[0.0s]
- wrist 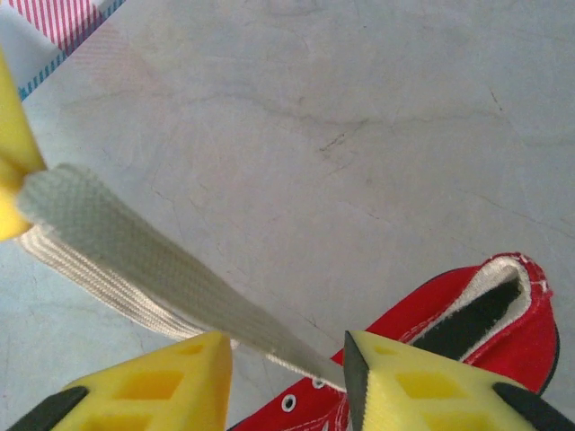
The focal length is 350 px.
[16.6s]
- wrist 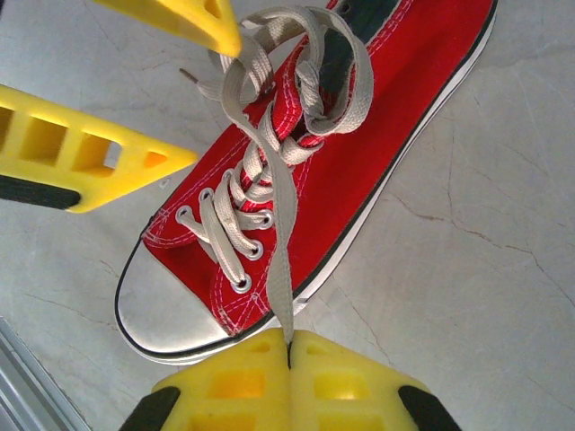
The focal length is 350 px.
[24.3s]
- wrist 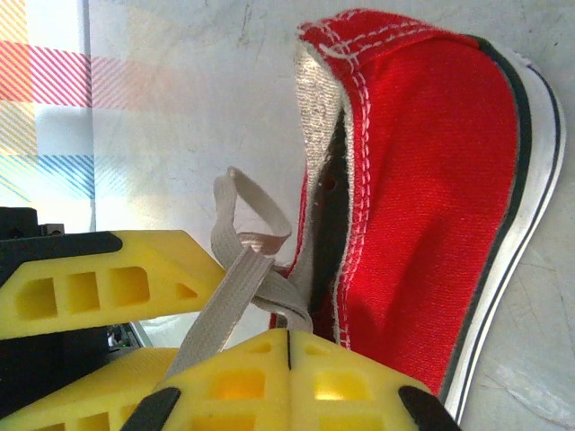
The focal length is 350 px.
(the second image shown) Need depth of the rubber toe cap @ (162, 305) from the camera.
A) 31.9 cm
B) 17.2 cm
B
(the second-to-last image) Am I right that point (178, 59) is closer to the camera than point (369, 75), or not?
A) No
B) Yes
A
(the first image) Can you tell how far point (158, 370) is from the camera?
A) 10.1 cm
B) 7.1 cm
B
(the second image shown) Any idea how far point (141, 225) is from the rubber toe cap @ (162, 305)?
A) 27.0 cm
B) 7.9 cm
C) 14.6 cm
B
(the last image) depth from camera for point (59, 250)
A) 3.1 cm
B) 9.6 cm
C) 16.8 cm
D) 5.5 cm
B
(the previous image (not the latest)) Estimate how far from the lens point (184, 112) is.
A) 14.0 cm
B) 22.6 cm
B
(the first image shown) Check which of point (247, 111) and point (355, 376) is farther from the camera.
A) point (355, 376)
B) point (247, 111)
B
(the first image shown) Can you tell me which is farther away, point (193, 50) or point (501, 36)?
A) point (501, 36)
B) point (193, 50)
B
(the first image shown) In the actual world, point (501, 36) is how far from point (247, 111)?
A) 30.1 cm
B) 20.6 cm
B
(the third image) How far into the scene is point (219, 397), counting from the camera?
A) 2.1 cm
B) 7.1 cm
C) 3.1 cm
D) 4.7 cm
B
